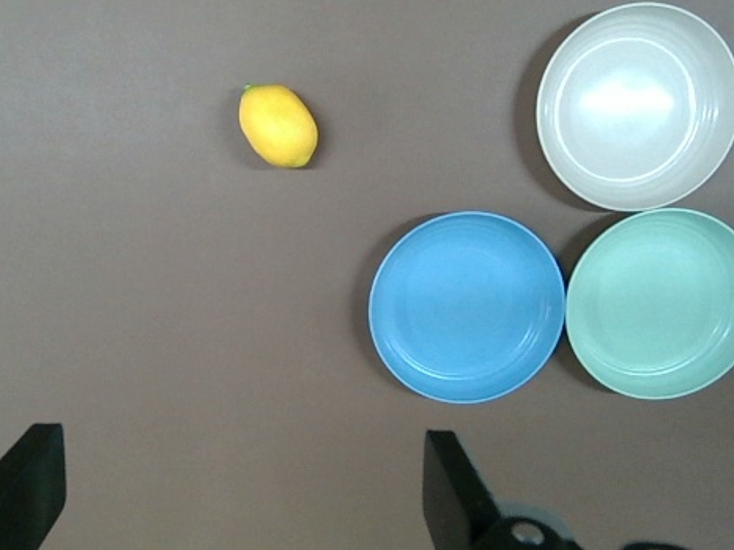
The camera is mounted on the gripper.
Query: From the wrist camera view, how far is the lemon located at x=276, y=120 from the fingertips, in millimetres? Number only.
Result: 420
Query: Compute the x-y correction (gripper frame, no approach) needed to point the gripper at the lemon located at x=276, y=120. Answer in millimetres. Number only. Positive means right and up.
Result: 3, 126
